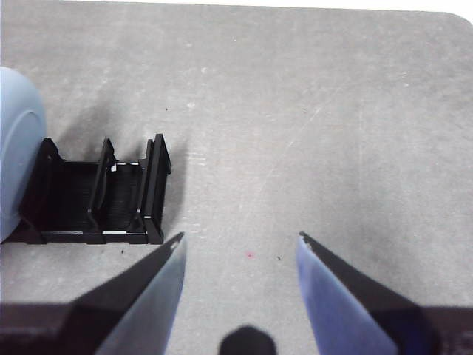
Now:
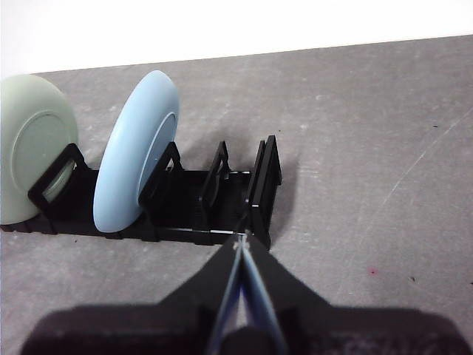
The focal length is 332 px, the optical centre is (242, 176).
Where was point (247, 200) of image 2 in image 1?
[139, 209]
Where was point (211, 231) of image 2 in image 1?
[103, 233]
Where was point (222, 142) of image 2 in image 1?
[107, 140]
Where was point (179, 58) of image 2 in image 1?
out of view
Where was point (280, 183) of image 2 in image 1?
[170, 172]
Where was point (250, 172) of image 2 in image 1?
[139, 164]
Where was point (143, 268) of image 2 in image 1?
[34, 275]
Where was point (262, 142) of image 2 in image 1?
[150, 140]
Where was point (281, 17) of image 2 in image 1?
out of view
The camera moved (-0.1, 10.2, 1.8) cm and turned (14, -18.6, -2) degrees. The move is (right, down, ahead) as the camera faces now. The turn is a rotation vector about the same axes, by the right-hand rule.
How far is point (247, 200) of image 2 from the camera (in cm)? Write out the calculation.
Match in image 1: (139, 209)
Lens distortion: small
Corrected for the turn = (139, 209) rotated by (-14, 18.6, 2) degrees = (245, 290)
Disparity in y = 290 - 200 = 90 px
Pixels from centre = 290 - 176 = 114 px
Depth = (focal length × move down - pixels from centre × move ahead) / disparity = (332 × 10.2 - 114 × 1.8) / 90 = (3386.4 - 205.2) / 90 = 3181.2 / 90 = 35.3 cm
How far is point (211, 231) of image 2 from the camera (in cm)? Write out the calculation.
Match in image 1: (103, 233)
Lens distortion: small
Corrected for the turn = (103, 233) rotated by (-14, 18.6, 2) degrees = (210, 311)
Disparity in y = 311 - 231 = 80 px
Pixels from centre = 311 - 176 = 135 px
Depth = (focal length × move down - pixels from centre × move ahead) / disparity = (332 × 10.2 - 135 × 1.8) / 80 = (3386.4 - 243) / 80 = 3143.4 / 80 = 39.3 cm
